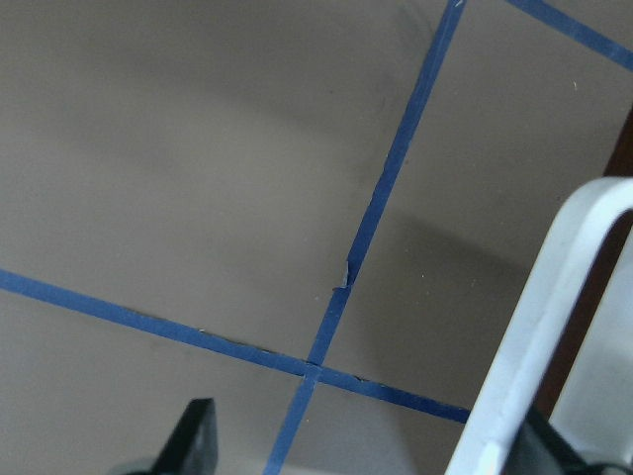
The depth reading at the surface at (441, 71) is 10 inches.
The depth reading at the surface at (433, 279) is 11 inches.
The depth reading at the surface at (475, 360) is 12 inches.
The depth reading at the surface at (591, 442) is 7 inches.
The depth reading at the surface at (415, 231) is 11 inches.
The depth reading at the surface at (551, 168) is 11 inches.
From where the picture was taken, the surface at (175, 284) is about 10 inches away.
